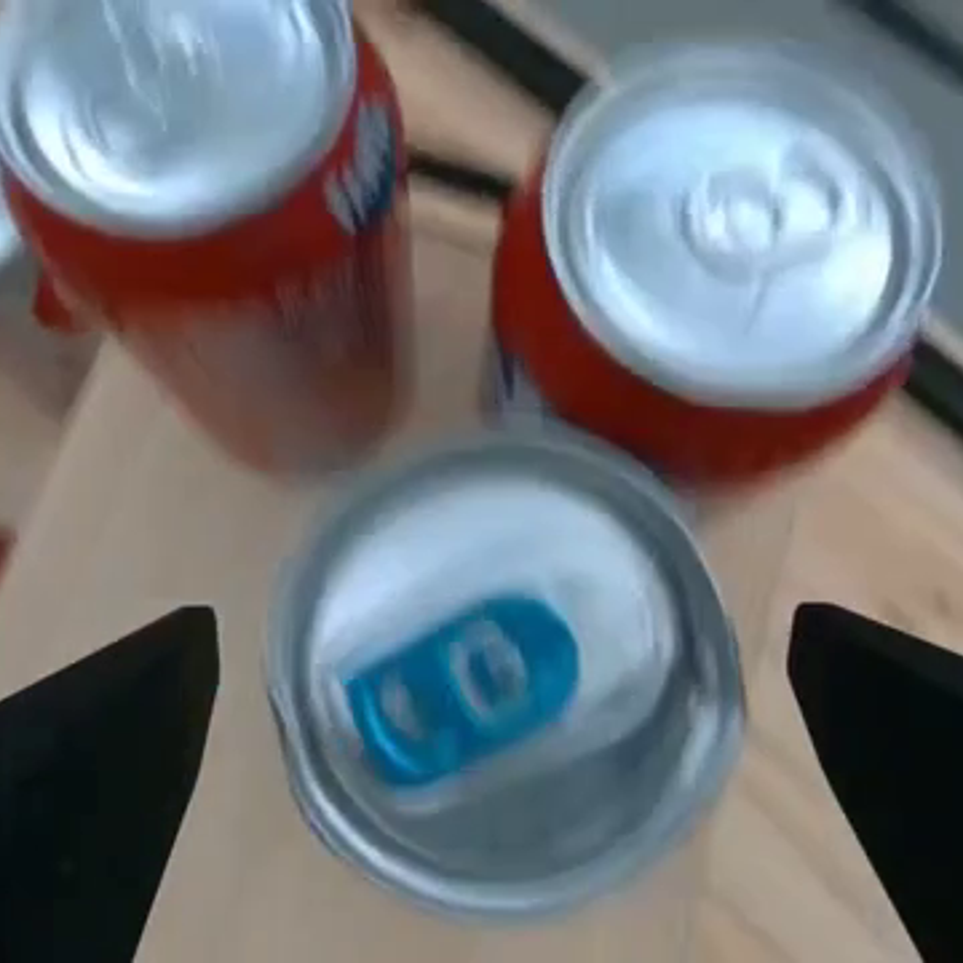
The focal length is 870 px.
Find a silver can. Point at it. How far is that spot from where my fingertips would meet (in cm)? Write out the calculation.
Where the fingertips would meet: pixel (514, 634), depth ≈ 10.9 cm
Silver can: pixel (506, 670), depth ≈ 11.7 cm
Ahead = object depth − fingertip depth = 11.7 − 10.9 = 0.8 cm
Right of the fingertips ≈ 0.0 cm
Down from the fingertips ≈ 0.6 cm
Total distance = √(ahead² + right² + down²) = √(0.8² + 0.0² + 0.6²) = 1.0 cm
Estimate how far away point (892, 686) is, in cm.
8.7
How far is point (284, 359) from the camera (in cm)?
15.3
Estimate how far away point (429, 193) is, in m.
0.420
